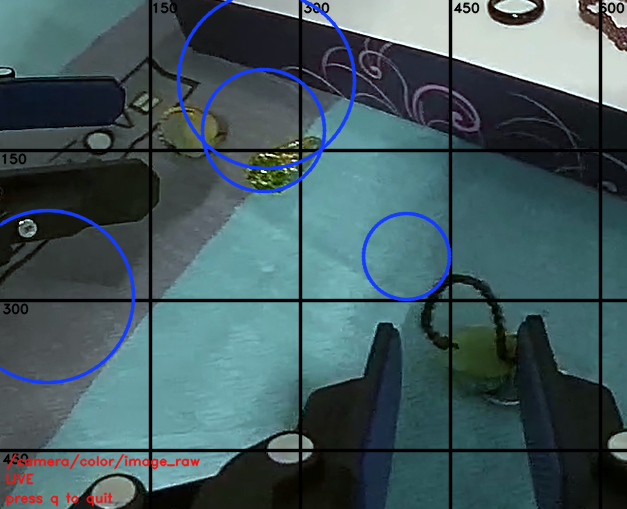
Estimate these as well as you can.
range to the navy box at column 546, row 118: 14 cm
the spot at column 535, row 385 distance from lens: 9 cm
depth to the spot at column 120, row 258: 18 cm
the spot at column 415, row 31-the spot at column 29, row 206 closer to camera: the spot at column 29, row 206
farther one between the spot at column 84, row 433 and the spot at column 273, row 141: the spot at column 273, row 141
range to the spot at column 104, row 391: 16 cm
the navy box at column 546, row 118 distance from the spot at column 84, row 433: 15 cm
